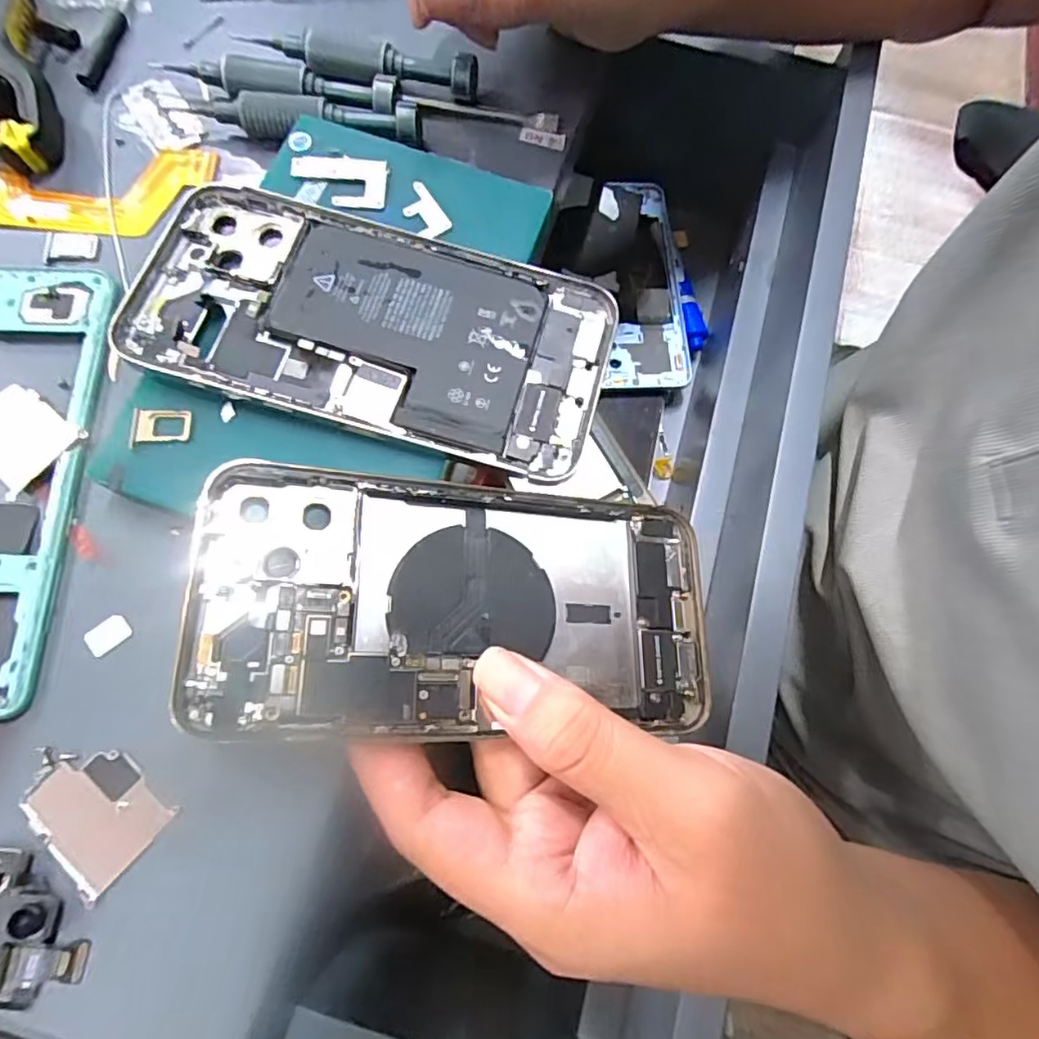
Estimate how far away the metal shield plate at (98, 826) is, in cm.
17.9
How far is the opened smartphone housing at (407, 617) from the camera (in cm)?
18.8
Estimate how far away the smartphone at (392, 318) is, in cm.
20.9
